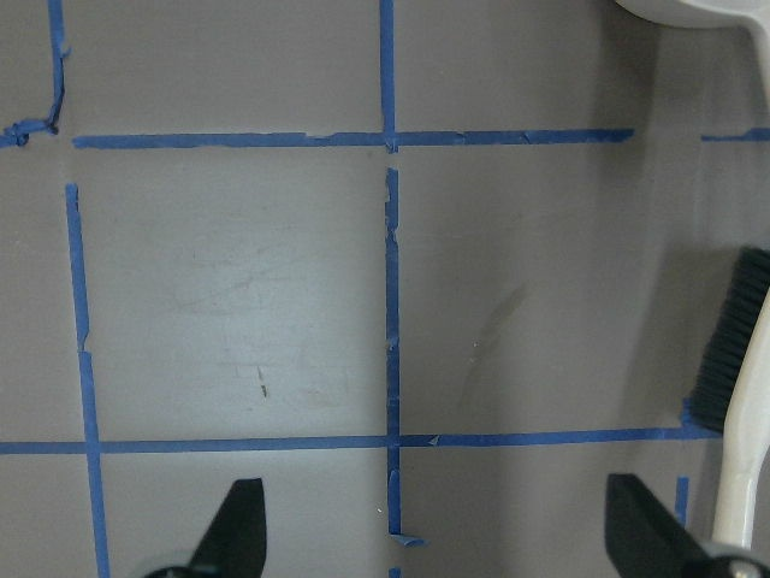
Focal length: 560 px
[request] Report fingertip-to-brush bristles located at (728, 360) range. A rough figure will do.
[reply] 0.39 meters.
